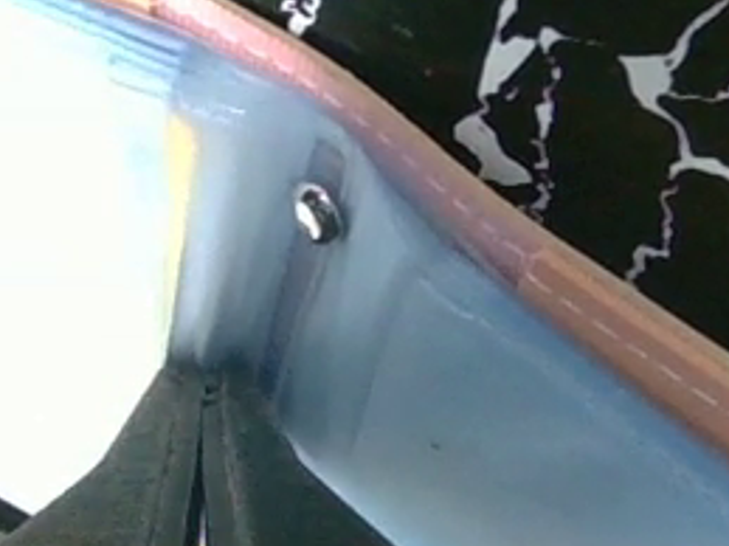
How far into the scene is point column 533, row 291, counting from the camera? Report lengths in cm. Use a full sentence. Point column 533, row 291 is at a depth of 11.1 cm.
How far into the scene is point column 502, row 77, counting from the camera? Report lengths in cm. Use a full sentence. Point column 502, row 77 is at a depth of 10.2 cm.
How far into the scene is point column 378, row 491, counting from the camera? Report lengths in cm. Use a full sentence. Point column 378, row 491 is at a depth of 13.8 cm.
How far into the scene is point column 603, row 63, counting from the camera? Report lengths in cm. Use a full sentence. Point column 603, row 63 is at a depth of 9.7 cm.
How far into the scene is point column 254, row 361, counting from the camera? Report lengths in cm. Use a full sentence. Point column 254, row 361 is at a depth of 13.7 cm.
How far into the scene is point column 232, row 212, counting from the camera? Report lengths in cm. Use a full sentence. Point column 232, row 212 is at a depth of 12.2 cm.
